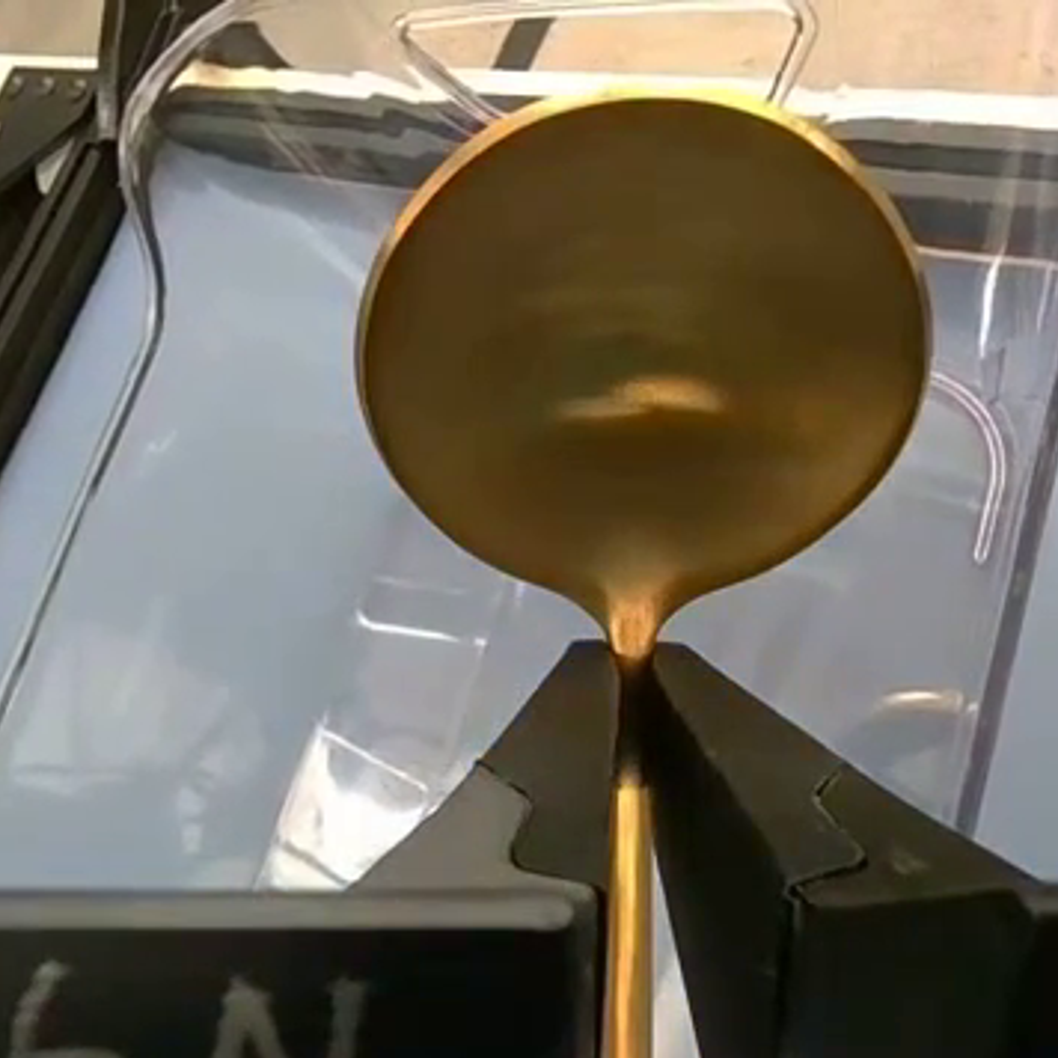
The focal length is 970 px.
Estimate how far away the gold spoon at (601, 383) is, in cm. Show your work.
Real size ≈ 5.8 cm
Edge pixels: (450, 535), (838, 146)
Size in pixels = √((838 − 450)² + (535 − 146)²) = 549 px
Distance from the camera = focal length × real size ÷ size in pixels = 970 × 5.8 ÷ 549 = 10.2 cm
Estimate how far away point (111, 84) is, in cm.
33.6
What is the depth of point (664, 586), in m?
0.107
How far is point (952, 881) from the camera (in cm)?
5.9
